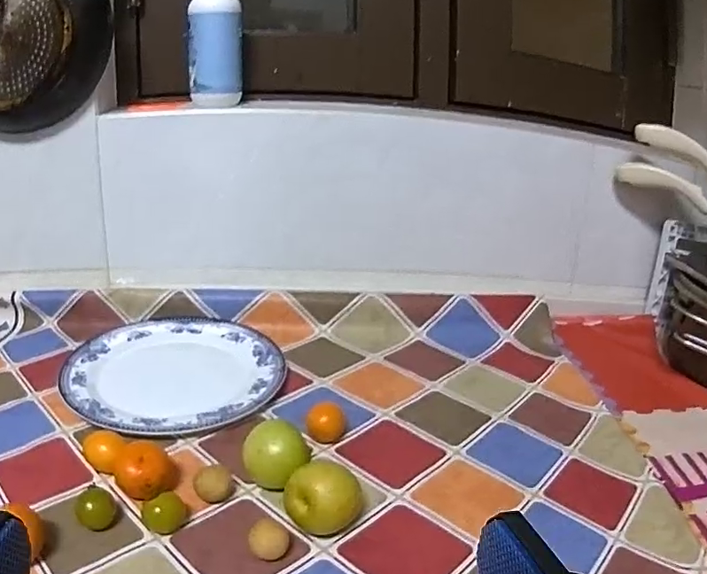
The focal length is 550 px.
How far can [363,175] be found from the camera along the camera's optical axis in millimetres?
610

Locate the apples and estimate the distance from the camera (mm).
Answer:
(320, 496), 318 mm

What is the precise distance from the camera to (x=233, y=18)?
0.538 m

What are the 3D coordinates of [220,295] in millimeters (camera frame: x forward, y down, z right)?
(607, 9, -150)

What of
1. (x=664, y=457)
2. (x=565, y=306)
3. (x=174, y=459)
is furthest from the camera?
(x=565, y=306)

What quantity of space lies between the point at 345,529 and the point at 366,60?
1.714 feet

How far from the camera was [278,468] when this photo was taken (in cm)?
35.4

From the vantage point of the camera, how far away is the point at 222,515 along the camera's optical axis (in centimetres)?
34.0

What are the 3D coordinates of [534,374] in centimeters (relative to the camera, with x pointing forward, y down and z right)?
(56.7, 8.9, 19.9)

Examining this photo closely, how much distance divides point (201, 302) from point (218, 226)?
90 millimetres

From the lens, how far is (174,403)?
18.03 inches

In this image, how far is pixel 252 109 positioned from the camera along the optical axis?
1.870ft

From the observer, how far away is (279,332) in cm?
60.3

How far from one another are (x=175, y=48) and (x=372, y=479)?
527mm

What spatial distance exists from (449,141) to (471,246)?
13.0cm

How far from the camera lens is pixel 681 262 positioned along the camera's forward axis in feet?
2.002

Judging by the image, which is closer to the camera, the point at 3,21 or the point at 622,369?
the point at 3,21

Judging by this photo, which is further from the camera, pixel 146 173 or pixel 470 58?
pixel 470 58
